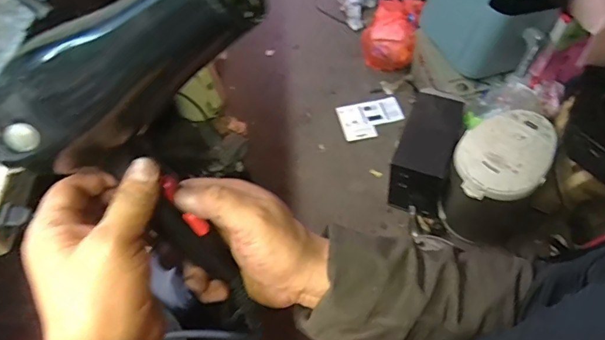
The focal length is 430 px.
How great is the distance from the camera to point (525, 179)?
0.964m

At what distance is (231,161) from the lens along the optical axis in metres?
1.417

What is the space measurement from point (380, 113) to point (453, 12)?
43.4 cm

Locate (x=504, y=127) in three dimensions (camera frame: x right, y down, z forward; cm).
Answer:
(51.5, -10.8, 105.7)

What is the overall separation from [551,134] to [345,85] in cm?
77.8

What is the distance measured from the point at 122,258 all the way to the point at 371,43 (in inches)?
55.99

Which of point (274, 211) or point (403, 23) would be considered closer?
point (274, 211)

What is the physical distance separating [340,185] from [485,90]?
1.738ft

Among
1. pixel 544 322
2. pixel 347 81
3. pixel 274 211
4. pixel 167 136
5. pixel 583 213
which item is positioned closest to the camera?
pixel 544 322

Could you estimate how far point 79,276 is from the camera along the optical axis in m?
0.272

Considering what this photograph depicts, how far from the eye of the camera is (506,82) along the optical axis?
1251mm

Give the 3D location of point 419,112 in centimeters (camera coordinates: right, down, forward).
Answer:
(32.9, -16.1, 118.4)

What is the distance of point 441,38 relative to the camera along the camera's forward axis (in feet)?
4.335

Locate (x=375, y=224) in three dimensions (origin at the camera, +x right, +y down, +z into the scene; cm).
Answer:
(21.4, 15.8, 125.7)

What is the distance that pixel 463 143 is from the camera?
42.06 inches

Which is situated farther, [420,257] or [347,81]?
[347,81]

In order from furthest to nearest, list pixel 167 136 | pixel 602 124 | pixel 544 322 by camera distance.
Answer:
pixel 167 136, pixel 602 124, pixel 544 322

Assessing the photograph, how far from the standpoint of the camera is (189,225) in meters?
0.339

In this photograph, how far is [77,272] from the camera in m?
0.273

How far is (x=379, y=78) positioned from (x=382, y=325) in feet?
4.439

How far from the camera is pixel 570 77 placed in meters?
1.280

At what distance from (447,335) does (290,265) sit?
5.81 inches

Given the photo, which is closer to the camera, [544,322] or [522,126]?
[544,322]
